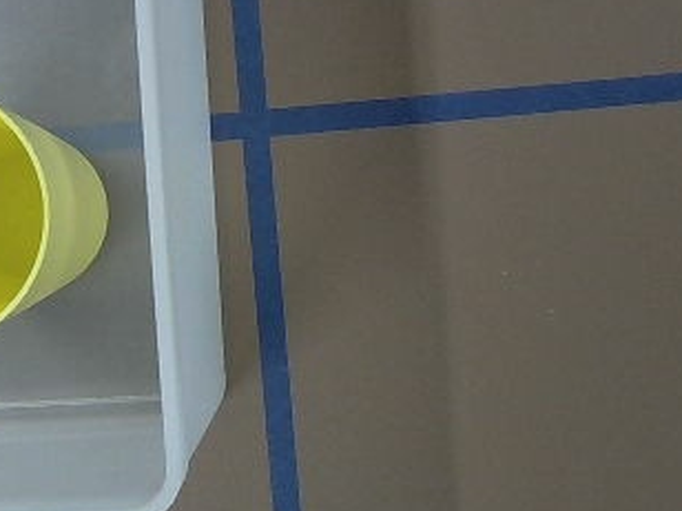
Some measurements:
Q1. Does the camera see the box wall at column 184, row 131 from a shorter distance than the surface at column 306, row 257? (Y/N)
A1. Y

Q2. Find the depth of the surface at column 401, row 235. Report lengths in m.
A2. The camera is 0.365 m from the surface at column 401, row 235.

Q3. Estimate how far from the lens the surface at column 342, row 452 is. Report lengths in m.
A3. It's 0.371 m away.

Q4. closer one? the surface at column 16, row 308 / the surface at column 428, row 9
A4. The surface at column 16, row 308 is the nearer one.

